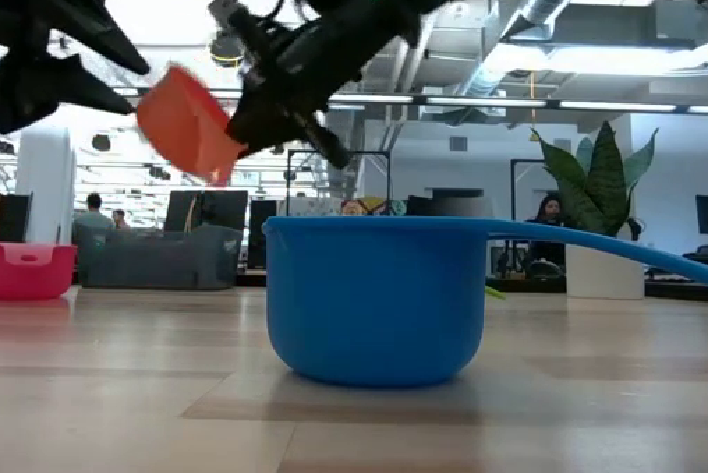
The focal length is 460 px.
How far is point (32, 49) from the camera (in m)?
0.34
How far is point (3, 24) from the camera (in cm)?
32.3
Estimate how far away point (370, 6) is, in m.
0.39
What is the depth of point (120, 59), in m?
0.32
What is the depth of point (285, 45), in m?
0.41
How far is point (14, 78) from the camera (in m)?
0.34
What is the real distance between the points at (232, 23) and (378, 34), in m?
0.14
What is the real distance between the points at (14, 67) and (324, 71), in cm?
22.9
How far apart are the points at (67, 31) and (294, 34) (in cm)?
17.9
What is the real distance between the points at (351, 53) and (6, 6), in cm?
25.2
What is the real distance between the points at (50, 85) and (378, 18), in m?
0.26
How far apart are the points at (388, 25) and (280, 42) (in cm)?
9.6
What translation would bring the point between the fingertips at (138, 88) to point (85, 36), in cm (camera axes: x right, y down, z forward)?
-1.9, -2.5, -3.5
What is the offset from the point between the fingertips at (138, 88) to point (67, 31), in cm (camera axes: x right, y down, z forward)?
-2.9, -2.7, -3.9
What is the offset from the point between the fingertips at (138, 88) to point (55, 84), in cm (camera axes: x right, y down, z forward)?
-5.5, 0.0, -1.2
